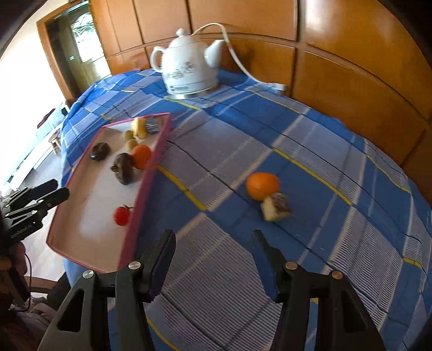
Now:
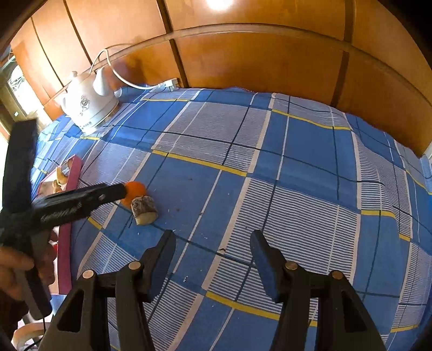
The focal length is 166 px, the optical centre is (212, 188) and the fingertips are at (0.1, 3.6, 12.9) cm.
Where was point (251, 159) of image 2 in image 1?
[355, 193]
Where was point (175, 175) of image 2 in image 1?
[298, 183]
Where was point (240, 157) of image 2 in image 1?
[348, 187]
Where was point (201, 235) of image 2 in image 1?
[318, 245]
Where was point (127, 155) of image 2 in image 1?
[243, 140]
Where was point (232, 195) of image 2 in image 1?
[341, 218]
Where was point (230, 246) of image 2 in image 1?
[337, 260]
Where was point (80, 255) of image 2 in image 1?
[164, 232]
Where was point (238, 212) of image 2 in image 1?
[344, 233]
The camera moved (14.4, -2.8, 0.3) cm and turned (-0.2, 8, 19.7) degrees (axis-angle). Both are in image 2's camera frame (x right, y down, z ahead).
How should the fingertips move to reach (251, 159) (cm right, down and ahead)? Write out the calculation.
Match in image 1: (355, 193)
Lens distortion: too large to triangulate
Estimated depth ≈ 23.1 cm
Right of the camera ≈ 5.6 cm
Down from the camera ≈ -4.1 cm
Offset = (right, down, depth) − fingertips = (5.6, -4.1, 23.1) − (0.1, 3.6, 12.9) = (5.5, -7.7, 10.2) cm
Between the fingers? no
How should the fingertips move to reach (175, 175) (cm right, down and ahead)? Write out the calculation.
Match in image 1: (298, 183)
Lens distortion: too large to triangulate
Estimated depth ≈ 23.9 cm
Right of the camera ≈ -5.5 cm
Down from the camera ≈ -1.8 cm
Offset = (right, down, depth) − fingertips = (-5.5, -1.8, 23.9) − (0.1, 3.6, 12.9) = (-5.6, -5.4, 11.0) cm
Between the fingers? no
